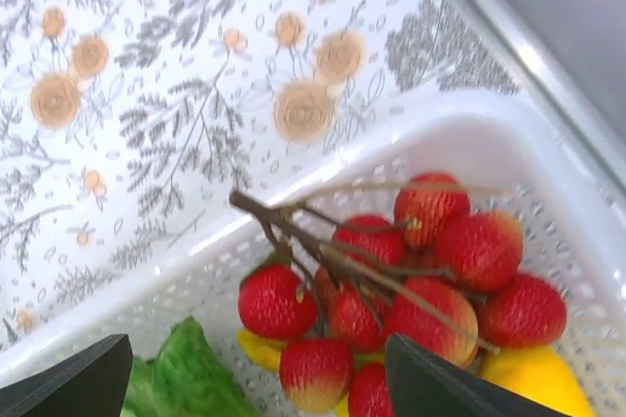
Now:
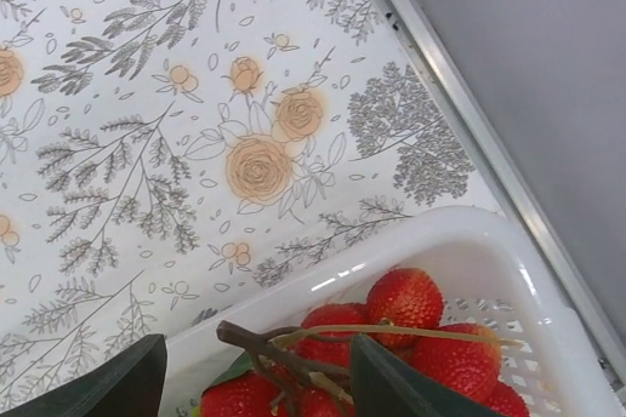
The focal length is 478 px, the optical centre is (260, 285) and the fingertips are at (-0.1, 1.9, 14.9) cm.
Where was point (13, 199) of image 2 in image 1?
[102, 157]
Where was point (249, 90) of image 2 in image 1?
[292, 43]
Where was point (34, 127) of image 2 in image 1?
[117, 97]
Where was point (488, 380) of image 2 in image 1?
[502, 255]
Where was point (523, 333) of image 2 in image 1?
[546, 215]
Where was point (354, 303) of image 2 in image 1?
[383, 214]
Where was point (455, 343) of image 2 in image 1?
[469, 223]
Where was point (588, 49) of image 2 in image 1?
out of view
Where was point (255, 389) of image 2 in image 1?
[282, 277]
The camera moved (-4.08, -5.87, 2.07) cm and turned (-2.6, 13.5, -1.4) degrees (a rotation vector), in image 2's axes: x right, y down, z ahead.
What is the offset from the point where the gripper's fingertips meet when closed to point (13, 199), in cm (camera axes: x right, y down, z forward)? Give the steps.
Same point in image 1: (102, 157)
Lens distortion: small
With the camera's turn undone = (102, 157) rotated by (2.6, -13.5, 1.4) degrees = (-36, 111)
Parallax in y = 111 - 199 = -88 px
Pixels from centre = 111 - 285 = -174 px
Depth = (focal length × move down - pixels from centre × move ahead) / parallax = (478 × (-5.87) - (-174) × 2.07) / (-88) = (-2805.86 - (-360.18)) / (-88) = -2445.68 / (-88) = 27.8 cm
Right of the camera ≈ -14.5 cm
Down from the camera ≈ -5.1 cm
Offset = (right, down, depth) - fingertips = (-14.5, -5.1, 27.8) - (-0.1, 1.9, 14.9) = (-14.4, -7.0, 12.9) cm
Between the fingers? no
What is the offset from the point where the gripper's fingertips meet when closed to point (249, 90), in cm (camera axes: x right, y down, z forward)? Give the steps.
Same point in image 1: (292, 43)
Lens distortion: small
With the camera's turn undone = (292, 43) rotated by (2.6, -13.5, 1.4) degrees = (184, 12)
Parallax in y = 12 - 90 = -78 px
Pixels from centre = 12 - 285 = -273 px
Depth = (focal length × move down - pixels from centre × move ahead) / parallax = (478 × (-5.87) - (-273) × 2.07) / (-78) = (-2805.86 - (-565.11)) / (-78) = -2240.75 / (-78) = 28.7 cm
Right of the camera = (x - centre x) × depth / focal length = (249 - 260) × 28.7 / 478 = -0.7 cm
Down from the camera = (y - centre y) × depth / focal length = (90 - 285) × 28.7 / 478 = -11.7 cm
Offset = (right, down, depth) - fingertips = (-0.7, -11.7, 28.7) - (-0.1, 1.9, 14.9) = (-0.6, -13.6, 13.8) cm
Between the fingers? no
